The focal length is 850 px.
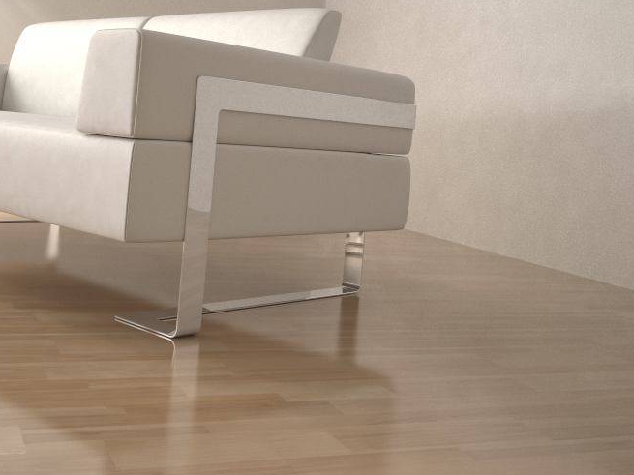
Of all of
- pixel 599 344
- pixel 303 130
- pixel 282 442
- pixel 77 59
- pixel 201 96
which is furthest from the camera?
pixel 77 59

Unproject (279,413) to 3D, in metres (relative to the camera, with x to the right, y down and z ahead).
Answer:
(-0.06, 0.25, 1.30)

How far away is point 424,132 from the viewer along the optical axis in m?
3.91

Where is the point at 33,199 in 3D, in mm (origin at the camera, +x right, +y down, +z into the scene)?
(-577, -74, 1706)

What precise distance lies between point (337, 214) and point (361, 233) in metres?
0.34

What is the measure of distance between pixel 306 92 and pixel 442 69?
2074 millimetres

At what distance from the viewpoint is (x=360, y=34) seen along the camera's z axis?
4481 mm

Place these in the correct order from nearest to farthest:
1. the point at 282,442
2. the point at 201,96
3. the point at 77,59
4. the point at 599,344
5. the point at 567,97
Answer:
the point at 282,442, the point at 201,96, the point at 599,344, the point at 77,59, the point at 567,97

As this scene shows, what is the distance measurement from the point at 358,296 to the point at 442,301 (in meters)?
0.23

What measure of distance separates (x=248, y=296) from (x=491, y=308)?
2.08ft

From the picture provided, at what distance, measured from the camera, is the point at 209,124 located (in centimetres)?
163

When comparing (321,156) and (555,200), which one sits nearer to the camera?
(321,156)

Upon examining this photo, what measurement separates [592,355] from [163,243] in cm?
151

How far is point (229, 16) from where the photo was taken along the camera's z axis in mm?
2295

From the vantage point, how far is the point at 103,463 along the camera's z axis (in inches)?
41.4

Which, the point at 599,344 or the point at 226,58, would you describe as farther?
the point at 599,344

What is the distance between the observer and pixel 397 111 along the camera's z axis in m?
2.10

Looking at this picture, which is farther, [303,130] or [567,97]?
[567,97]

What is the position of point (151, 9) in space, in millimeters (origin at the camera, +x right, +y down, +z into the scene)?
(-902, -1235, 4460)

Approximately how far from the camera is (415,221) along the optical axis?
3.98m

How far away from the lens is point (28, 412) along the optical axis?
119cm

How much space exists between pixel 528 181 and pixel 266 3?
2141mm

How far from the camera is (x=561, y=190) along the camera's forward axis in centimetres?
309
